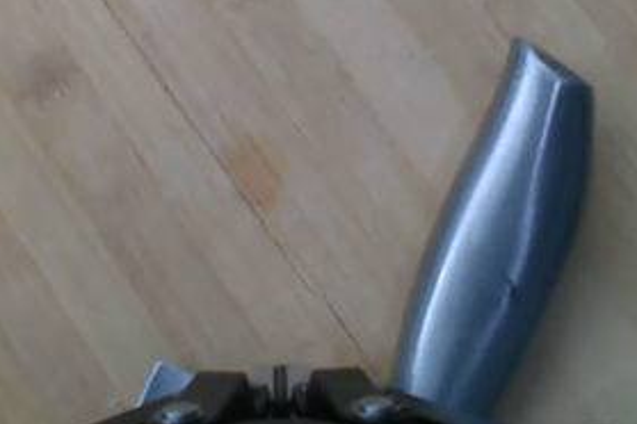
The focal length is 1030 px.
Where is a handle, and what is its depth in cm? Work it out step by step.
Position in the image: (514, 199)
Opposite edges: (444, 208), (566, 254)
Span in the image = √((566 - 444)² + (254 - 208)²) = 130 px
True span ≈ 3.1 cm
Depth = focal length × true span / span in the image = 1030 × 3.1 / 130 = 24.6 cm
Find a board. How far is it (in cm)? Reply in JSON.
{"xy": [131, 62], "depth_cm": 29.7}
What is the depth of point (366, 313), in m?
0.277
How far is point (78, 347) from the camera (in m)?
0.293
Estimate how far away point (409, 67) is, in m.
0.281
